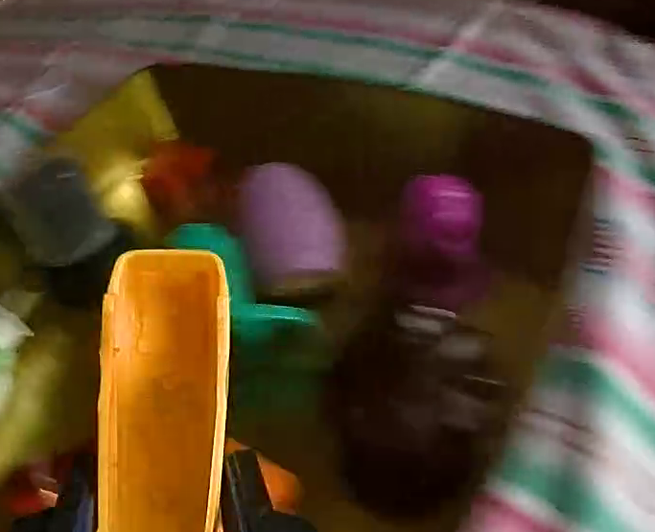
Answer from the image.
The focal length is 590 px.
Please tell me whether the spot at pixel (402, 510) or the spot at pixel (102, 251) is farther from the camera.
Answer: the spot at pixel (102, 251)
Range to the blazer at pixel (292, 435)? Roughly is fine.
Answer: I can't tell, because I don't see any blazer.
